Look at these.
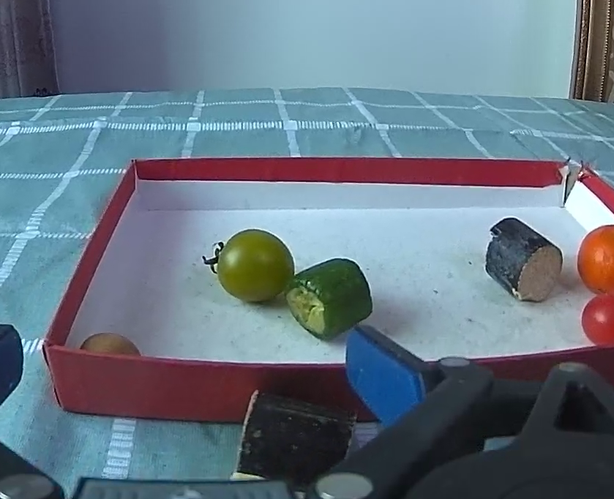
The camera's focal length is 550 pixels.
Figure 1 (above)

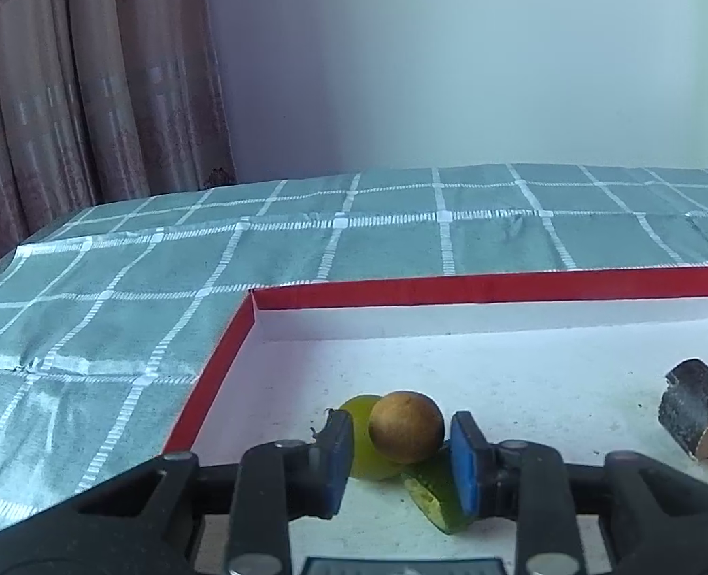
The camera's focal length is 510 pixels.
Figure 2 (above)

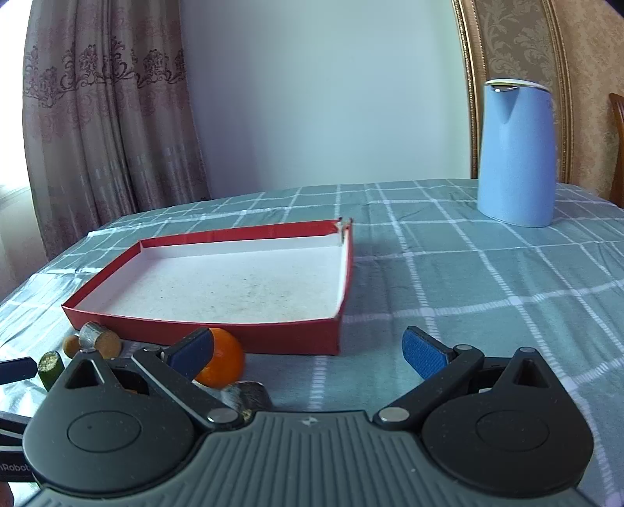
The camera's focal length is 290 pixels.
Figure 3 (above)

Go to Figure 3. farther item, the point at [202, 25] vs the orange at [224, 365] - the point at [202, 25]
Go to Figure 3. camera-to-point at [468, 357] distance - 0.08 m
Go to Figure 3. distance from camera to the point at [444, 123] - 0.91 m
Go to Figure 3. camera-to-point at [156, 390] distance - 0.07 m
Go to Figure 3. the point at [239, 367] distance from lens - 0.19 m
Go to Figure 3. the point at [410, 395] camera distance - 0.06 m
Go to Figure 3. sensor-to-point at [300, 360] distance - 0.21 m
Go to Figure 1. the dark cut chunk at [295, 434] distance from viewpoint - 0.16 m
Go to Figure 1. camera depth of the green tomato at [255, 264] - 0.25 m
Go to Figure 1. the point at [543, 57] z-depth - 1.08 m
